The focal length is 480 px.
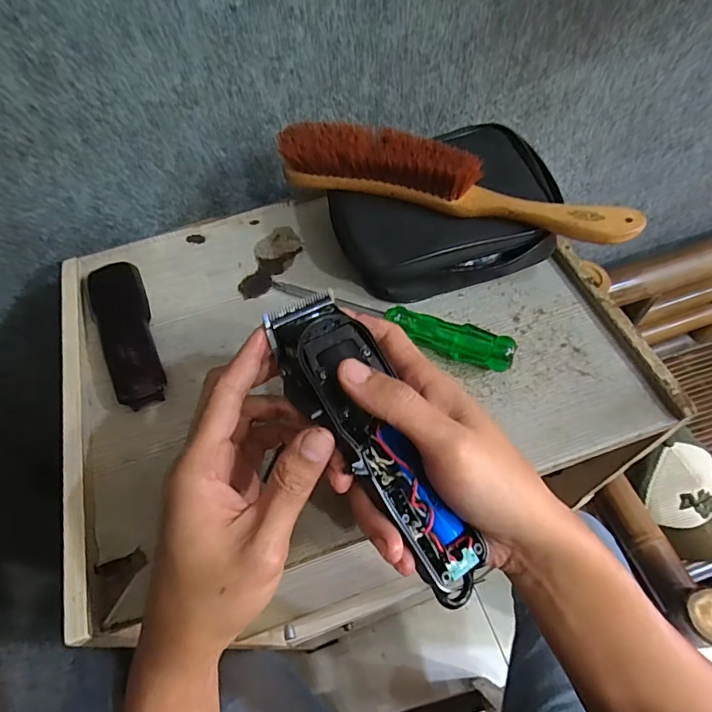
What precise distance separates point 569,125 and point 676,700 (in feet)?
1.709

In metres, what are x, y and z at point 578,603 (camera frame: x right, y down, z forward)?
(0.118, 0.132, 0.256)

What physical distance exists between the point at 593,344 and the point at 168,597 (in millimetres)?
310

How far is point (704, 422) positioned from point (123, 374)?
980 mm

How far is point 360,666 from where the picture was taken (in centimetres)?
100.4

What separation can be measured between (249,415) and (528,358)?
19.9 cm

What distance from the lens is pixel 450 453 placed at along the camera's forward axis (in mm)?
222

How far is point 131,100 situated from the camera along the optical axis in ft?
1.208

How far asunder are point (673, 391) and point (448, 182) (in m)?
0.205

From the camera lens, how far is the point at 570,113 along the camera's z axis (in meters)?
0.519

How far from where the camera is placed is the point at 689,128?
59.4 centimetres

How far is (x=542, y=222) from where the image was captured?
0.341 metres

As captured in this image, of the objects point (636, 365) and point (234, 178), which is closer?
point (636, 365)

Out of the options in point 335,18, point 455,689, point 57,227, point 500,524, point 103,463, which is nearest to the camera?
point 500,524

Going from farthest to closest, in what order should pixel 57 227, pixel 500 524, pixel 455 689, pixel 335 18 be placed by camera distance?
pixel 455 689
pixel 57 227
pixel 335 18
pixel 500 524

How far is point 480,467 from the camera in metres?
0.223

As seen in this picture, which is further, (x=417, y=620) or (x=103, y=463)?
(x=417, y=620)

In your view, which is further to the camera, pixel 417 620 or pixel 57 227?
pixel 417 620

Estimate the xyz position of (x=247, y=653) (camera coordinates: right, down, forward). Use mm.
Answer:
(-139, 381, 615)

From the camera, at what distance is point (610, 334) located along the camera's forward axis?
1.136 feet

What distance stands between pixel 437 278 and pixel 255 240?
169 millimetres

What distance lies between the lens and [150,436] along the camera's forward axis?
0.337 meters

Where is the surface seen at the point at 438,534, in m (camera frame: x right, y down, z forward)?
(0.042, 0.092, 0.247)
